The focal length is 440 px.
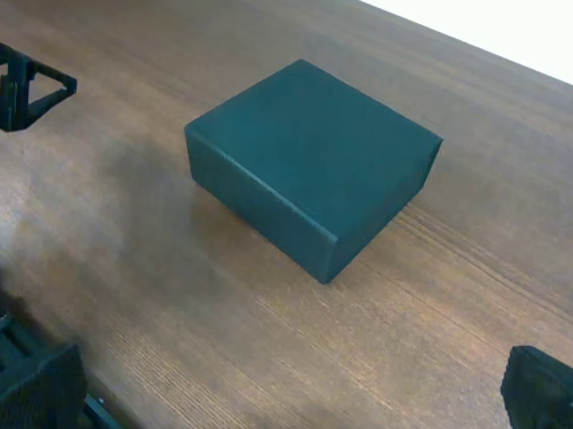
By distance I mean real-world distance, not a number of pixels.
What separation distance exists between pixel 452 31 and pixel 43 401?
0.816 m

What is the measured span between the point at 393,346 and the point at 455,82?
1.457ft

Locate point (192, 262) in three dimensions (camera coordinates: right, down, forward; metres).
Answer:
(-0.096, 0.049, 0.450)

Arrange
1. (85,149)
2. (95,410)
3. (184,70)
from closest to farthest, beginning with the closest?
1. (95,410)
2. (85,149)
3. (184,70)

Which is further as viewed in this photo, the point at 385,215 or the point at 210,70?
the point at 210,70

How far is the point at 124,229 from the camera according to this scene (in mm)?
472

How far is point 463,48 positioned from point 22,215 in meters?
0.694

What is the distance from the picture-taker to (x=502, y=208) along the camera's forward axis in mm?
509

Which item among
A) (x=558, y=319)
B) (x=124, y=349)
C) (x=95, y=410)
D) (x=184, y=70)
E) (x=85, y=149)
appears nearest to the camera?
(x=95, y=410)

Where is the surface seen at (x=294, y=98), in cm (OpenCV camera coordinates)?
(0.9, -12.9, 48.3)

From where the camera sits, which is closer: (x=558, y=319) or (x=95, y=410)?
(x=95, y=410)

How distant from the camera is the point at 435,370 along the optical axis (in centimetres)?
39.0

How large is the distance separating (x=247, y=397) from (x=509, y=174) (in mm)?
414

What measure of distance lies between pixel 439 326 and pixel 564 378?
364 millimetres

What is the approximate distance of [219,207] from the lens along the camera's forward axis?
495 mm

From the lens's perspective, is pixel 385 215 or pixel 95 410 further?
pixel 385 215

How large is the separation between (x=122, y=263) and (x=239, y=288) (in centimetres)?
12.4

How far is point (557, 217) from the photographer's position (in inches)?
19.83

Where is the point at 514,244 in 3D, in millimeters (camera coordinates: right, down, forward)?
(254, 34, 478)

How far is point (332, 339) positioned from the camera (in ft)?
1.329

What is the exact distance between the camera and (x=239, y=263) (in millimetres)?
452

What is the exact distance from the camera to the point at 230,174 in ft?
1.438

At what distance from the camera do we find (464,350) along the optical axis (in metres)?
0.403
